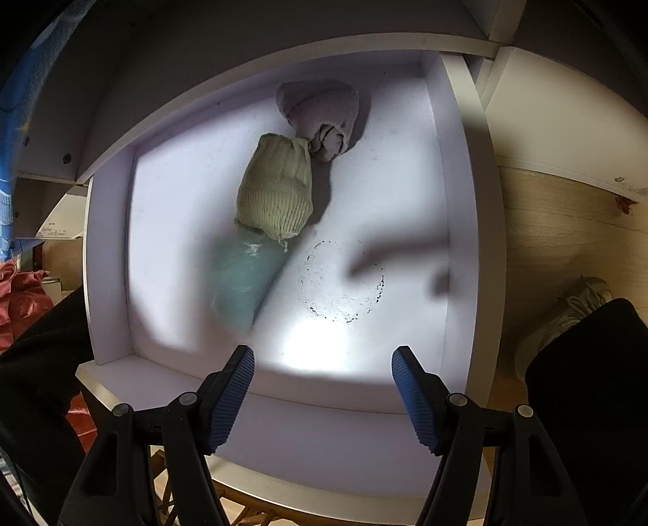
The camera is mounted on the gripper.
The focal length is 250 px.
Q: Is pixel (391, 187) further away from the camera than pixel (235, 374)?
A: Yes.
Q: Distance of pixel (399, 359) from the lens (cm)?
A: 10.2
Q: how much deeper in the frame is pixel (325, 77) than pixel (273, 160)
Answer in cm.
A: 2.8
